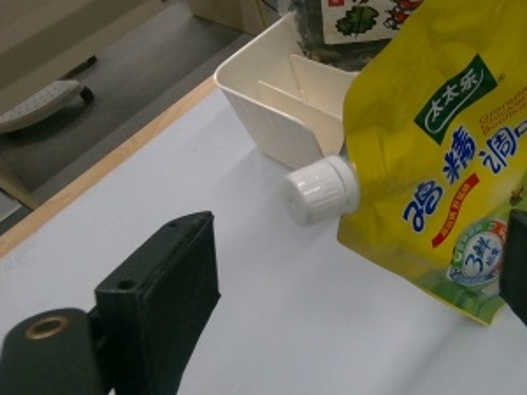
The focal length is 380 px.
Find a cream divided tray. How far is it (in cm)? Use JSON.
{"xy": [262, 79], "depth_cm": 36.2}
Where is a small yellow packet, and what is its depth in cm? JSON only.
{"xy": [492, 127], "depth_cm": 16.8}
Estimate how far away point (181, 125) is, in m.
0.445
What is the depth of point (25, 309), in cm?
33.7
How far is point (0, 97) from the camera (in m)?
1.122
